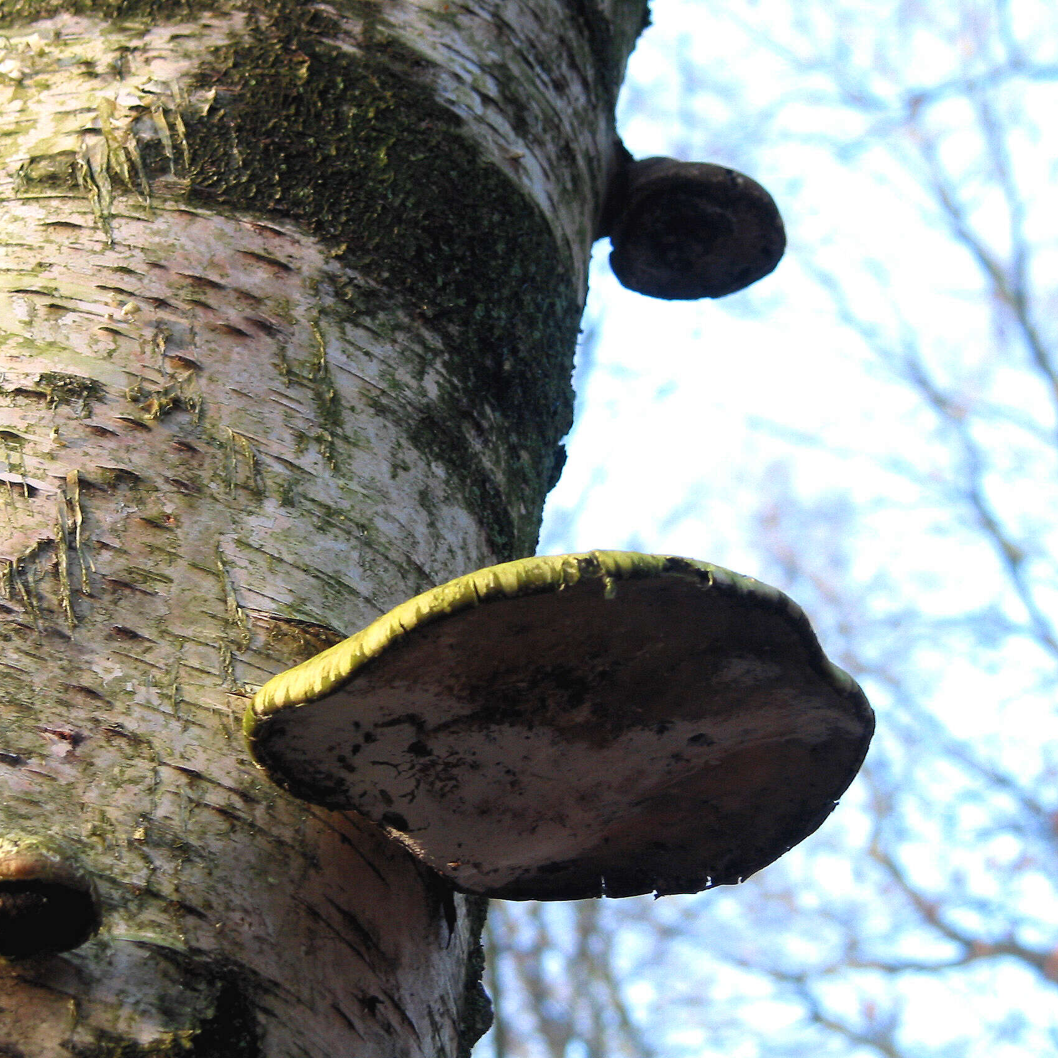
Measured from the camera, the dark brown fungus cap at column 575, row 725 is 52cm away.
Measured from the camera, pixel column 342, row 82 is 64cm away.
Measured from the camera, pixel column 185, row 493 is 54cm away.
